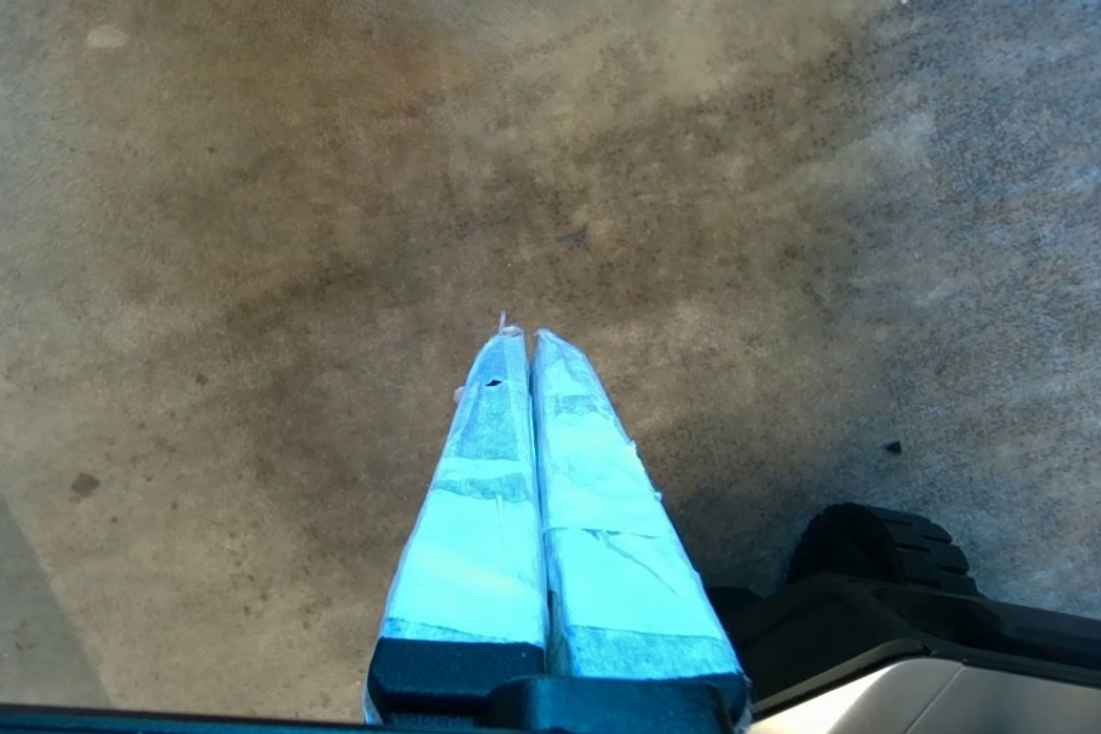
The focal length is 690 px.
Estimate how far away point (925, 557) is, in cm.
45.5
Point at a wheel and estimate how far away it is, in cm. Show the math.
Position in the image: (865, 543)
Opposite edges: (799, 542), (962, 553)
Apparent span = √((962 − 799)² + (553 − 542)²) = 163 px
True span ≈ 11.7 cm
Depth = focal length × true span / apparent span = 690 × 11.7 / 163 = 49.5 cm
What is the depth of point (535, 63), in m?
0.49
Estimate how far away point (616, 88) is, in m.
0.49
